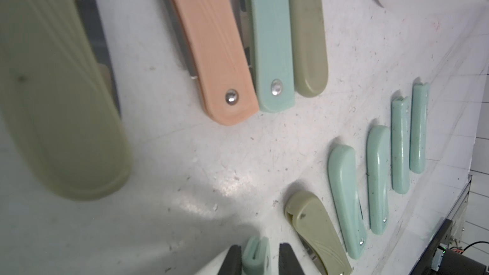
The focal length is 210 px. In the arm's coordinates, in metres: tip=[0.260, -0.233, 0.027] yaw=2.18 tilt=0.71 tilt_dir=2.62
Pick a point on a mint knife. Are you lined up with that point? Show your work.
Mint knife: at (255, 267)
Spot straight below the gripper: (236, 237)
Error right in the image ≈ 0.001 m
Error up in the image ≈ -0.006 m
Image right, in the arm's axes = (cos(yaw), sin(yaw)) = (cos(2.18), sin(2.18)) = (-0.572, 0.820)
Image up, in the arm's axes = (-sin(yaw), cos(yaw)) = (-0.820, -0.572)
Move = error right · image right + error up · image up = 0.001 · (-0.572, 0.820) + (-0.006) · (-0.820, -0.572) = (0.004, 0.004) m
New position = tip + move = (0.260, -0.233) + (0.004, 0.004) = (0.264, -0.229) m
Distance to move = √(0.004² + 0.004²) = 0.006 m
Lined up (within 0.02 m)? 0.006 < 0.02, so yes
